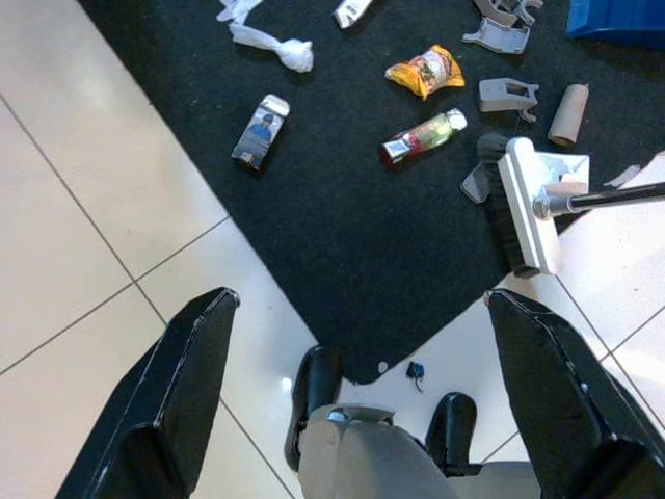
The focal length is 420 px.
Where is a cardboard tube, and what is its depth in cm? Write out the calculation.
Position in the image: (566, 115)
Opposite edges: (559, 145), (579, 84)
Apparent size = √((579 - 559)² + (145 - 84)²) = 64 px
Real size ≈ 10.8 cm
Depth = focal length × real size / apparent size = 420 × 10.8 / 64 = 70.9 cm
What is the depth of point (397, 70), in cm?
70.1
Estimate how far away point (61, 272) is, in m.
0.654
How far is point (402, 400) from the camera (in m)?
0.683
